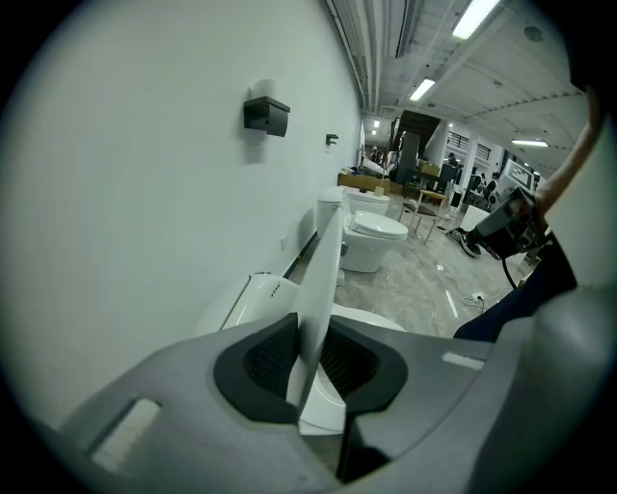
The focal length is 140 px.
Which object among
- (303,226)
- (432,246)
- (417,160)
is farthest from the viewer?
(417,160)

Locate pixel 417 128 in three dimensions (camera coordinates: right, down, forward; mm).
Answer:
(3768, -3940, 3405)

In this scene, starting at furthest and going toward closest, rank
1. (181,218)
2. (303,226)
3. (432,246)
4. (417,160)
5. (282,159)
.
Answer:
(417,160) → (432,246) → (303,226) → (282,159) → (181,218)

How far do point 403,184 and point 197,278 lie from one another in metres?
5.515

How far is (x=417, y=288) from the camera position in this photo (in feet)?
3.540

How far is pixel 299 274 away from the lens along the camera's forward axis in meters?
1.232

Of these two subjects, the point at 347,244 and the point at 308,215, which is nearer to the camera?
the point at 347,244

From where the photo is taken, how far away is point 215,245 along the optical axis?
474mm

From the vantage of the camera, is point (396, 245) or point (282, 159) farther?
point (396, 245)

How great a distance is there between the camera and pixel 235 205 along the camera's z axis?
1.720 feet

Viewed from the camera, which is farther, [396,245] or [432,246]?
[432,246]

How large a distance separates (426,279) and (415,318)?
54.4 centimetres

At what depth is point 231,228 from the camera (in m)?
0.532

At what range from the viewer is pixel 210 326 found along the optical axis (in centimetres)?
23.9

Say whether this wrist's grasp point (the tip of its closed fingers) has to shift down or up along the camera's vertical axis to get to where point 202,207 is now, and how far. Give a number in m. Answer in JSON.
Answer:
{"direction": "up", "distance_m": 0.169}

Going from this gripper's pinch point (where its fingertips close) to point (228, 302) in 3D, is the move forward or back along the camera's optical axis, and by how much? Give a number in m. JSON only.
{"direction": "forward", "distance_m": 0.176}

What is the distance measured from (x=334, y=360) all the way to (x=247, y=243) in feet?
2.090

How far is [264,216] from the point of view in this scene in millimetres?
717

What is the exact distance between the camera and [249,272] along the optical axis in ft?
2.281

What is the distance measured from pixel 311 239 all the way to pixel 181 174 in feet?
4.481

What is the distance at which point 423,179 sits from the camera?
376.2 cm

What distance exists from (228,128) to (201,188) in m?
0.229

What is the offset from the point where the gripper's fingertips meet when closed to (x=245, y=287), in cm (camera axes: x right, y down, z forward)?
(-15.7, 4.9, 22.2)

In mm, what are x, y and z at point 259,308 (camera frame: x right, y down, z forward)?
(-114, 155, 330)

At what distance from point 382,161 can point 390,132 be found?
1.145m

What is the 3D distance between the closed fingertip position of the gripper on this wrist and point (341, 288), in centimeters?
107.3

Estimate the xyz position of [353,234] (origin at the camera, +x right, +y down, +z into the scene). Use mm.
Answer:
(345, -73, 1046)
